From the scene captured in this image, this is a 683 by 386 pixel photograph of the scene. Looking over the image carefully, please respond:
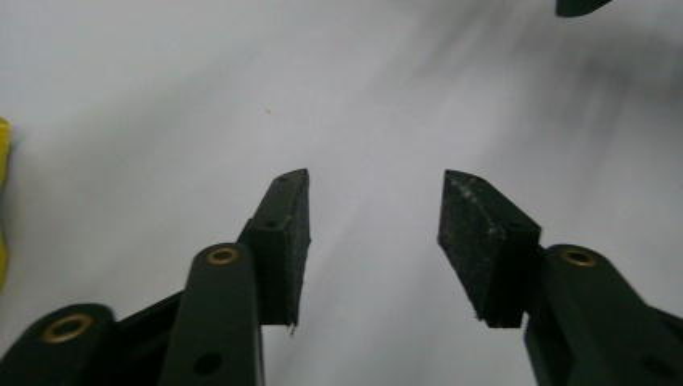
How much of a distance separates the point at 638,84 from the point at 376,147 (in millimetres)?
214

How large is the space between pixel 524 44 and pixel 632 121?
9.1 centimetres

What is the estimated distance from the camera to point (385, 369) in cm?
15.1

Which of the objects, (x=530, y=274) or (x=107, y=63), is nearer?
(x=530, y=274)

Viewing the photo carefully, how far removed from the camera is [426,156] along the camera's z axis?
198 millimetres

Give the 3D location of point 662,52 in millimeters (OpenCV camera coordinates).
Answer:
(251, -110, 272)

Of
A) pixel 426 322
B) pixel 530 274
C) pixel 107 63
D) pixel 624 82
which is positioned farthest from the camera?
pixel 624 82

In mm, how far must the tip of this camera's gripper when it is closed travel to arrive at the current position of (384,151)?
87

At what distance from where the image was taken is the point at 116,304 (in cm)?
14.3

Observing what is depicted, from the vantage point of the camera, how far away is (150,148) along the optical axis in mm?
171

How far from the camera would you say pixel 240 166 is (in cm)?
17.6

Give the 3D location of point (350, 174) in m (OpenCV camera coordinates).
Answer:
(0.005, -0.010, 0.185)

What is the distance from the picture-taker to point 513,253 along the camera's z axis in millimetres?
74

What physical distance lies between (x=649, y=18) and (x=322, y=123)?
297 mm

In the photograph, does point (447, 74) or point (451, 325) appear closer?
point (451, 325)

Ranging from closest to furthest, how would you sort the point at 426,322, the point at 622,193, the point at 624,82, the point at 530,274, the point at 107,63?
the point at 530,274 < the point at 426,322 < the point at 107,63 < the point at 622,193 < the point at 624,82

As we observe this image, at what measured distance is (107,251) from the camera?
15.0 centimetres

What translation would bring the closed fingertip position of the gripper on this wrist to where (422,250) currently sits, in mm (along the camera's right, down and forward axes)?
(31, 27, 64)

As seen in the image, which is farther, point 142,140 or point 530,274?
point 142,140

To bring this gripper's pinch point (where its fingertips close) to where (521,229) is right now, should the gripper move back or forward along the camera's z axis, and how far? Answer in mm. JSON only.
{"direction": "back", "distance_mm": 39}

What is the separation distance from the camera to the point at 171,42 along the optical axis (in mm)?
198

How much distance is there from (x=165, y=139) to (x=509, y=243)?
164mm

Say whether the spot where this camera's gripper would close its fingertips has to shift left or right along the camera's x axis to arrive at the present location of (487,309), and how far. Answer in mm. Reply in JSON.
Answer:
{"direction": "right", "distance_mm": 24}

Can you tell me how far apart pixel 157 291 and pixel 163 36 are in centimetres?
14.3

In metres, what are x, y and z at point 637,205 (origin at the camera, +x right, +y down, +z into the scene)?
(0.181, 0.007, 0.213)

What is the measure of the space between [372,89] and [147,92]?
0.124 meters

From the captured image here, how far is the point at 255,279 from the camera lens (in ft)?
0.224
